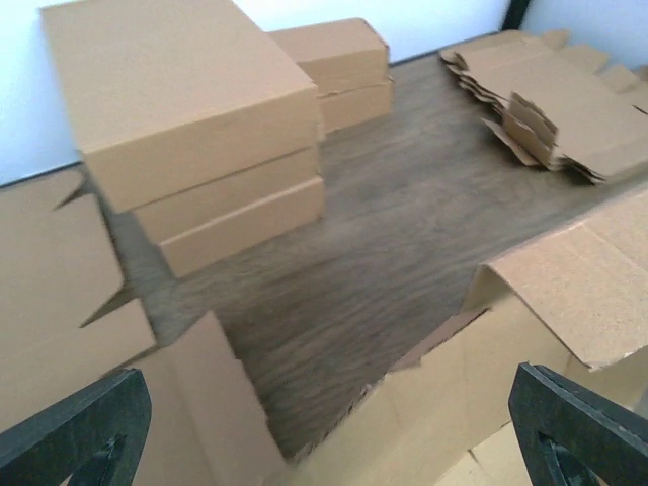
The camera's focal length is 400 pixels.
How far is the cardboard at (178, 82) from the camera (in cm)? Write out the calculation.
Actual span ≈ 18.0 cm
Endpoints: (69, 113), (285, 53)
Apparent span = √((285 − 69)² + (113 − 53)²) = 224 px
Depth = focal length × actual span ÷ apparent span = 400 × 18.0 ÷ 224 = 32.1 cm
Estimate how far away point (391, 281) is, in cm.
42.6
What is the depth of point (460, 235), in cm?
46.5
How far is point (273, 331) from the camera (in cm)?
39.1
